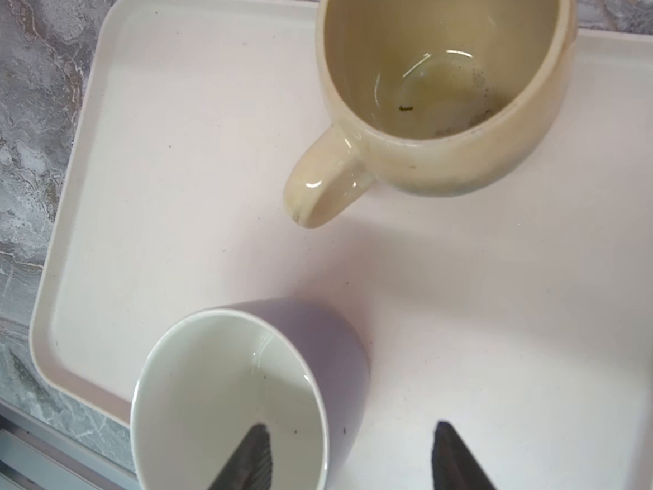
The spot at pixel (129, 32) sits 282 mm from the camera.
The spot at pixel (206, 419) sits 190 mm from the camera.
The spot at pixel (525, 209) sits 191 mm from the camera.
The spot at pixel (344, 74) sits 147 mm from the camera.
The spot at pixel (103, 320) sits 282 mm from the camera.
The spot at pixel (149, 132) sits 274 mm from the camera.
